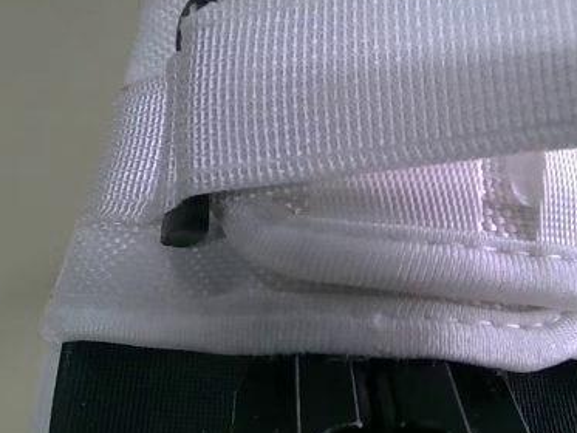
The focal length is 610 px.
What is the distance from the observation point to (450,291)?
0.225ft

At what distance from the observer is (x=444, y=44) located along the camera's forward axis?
61 millimetres

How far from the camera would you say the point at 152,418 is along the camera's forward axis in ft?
0.28

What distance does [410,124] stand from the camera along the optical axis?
62 millimetres

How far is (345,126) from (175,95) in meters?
0.02

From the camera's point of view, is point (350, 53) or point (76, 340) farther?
point (76, 340)

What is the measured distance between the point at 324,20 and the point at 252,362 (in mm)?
43

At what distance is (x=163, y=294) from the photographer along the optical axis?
0.08 metres

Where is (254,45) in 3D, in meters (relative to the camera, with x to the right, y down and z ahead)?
(-0.004, -0.019, 0.069)

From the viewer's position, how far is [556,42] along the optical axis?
2.41 inches

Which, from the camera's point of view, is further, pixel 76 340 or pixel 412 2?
pixel 76 340

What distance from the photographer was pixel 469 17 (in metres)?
0.06

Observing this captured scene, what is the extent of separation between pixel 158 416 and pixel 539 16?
71 mm

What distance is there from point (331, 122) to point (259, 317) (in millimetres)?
26

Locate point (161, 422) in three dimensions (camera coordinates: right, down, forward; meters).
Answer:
(-0.018, 0.030, 0.086)

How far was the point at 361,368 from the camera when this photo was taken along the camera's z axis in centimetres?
7.0

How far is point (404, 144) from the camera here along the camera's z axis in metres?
0.06

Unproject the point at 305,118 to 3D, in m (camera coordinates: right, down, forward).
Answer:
(0.002, -0.011, 0.065)
